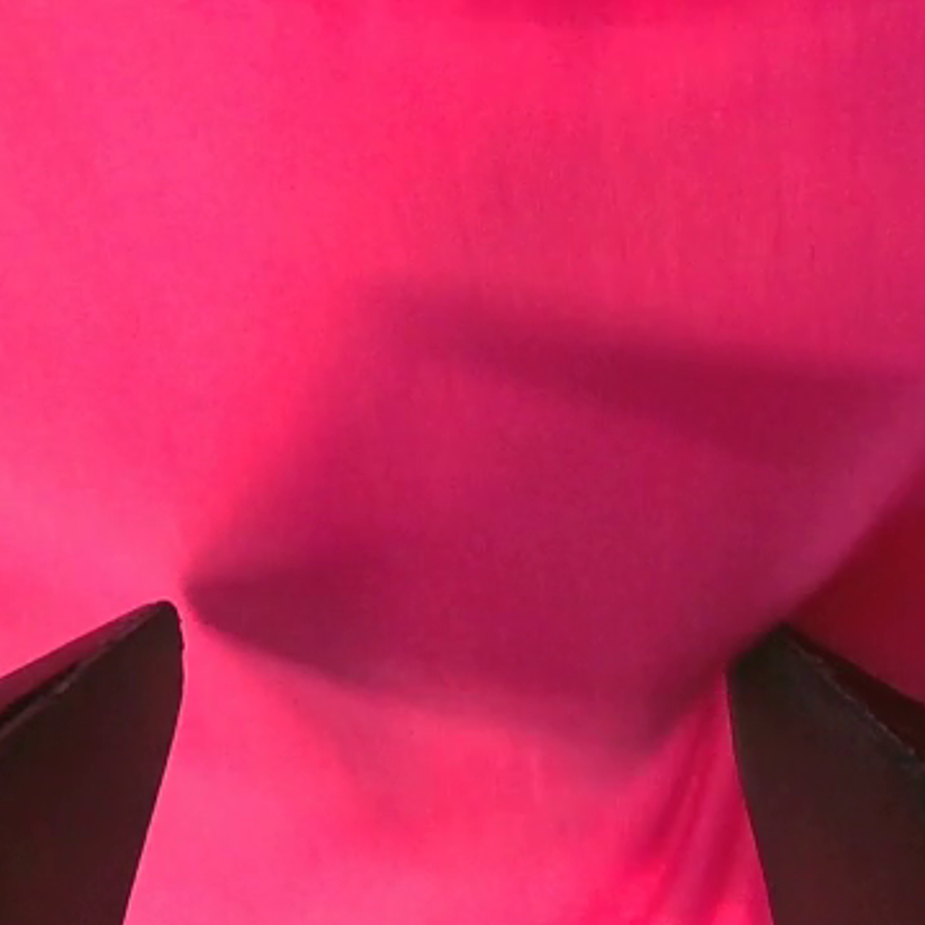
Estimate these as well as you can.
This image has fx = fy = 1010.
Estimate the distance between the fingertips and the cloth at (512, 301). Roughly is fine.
5 centimeters
